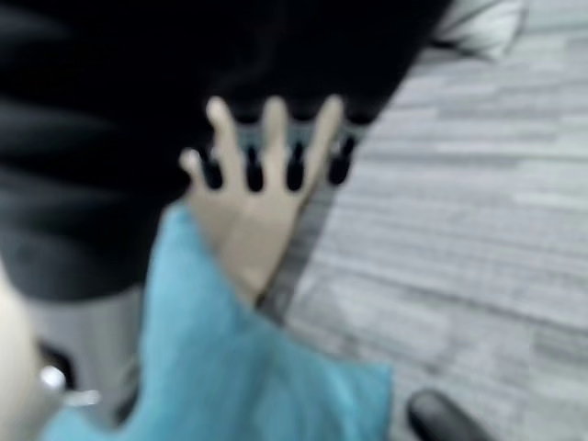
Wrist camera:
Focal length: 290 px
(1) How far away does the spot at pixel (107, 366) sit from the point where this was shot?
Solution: 8.6 centimetres.
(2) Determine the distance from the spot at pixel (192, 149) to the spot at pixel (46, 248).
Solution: 4.0 centimetres.
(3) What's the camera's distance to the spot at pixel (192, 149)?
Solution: 6.8 centimetres.
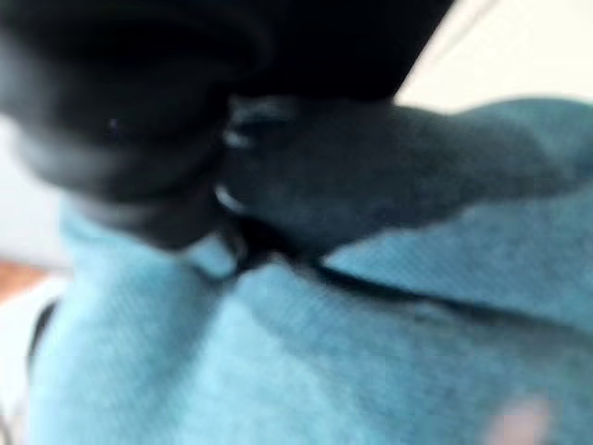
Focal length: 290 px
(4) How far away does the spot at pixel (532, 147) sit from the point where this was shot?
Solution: 9.2 centimetres.
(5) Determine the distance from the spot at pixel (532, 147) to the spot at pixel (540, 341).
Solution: 5.9 centimetres.
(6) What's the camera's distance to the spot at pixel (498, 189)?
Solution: 8.8 centimetres.
